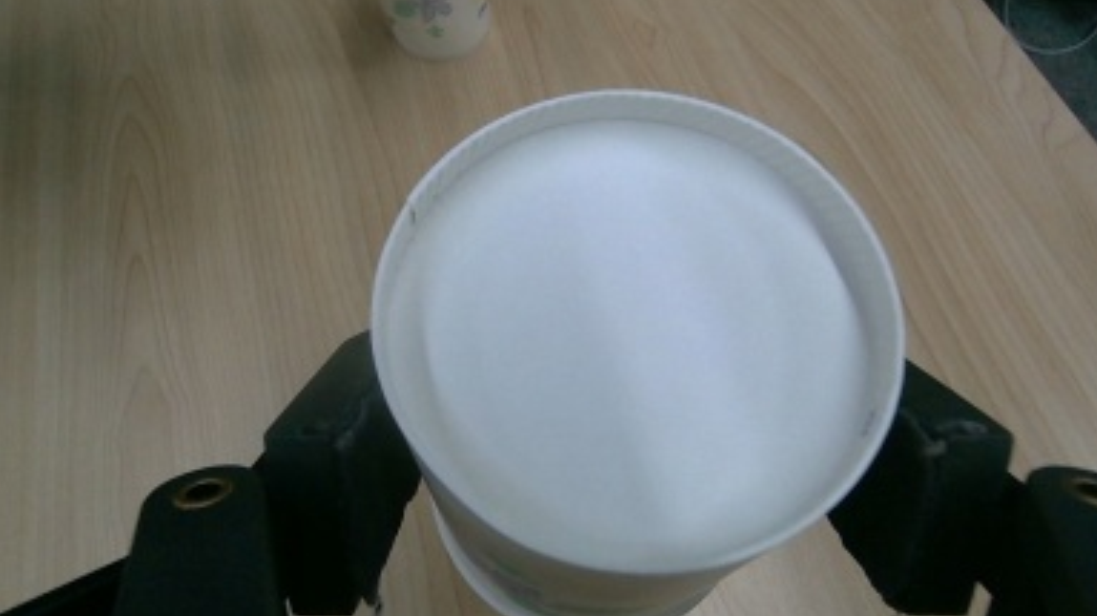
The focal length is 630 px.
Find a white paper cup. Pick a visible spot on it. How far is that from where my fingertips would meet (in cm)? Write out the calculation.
Where the fingertips would meet: pixel (603, 368), depth ≈ 11.2 cm
White paper cup: pixel (439, 18), depth ≈ 31.1 cm
Ahead = object depth - fingertip depth = 31.1 - 11.2 = 19.9 cm
Right of the fingertips ≈ -6.6 cm
Down from the fingertips ≈ -16.3 cm
Total distance = √(ahead² + right² + down²) = √(19.9² + (-6.6)² + (-16.3)²) = 26.6 cm
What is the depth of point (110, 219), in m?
0.30
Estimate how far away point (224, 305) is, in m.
0.28
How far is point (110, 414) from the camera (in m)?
0.27
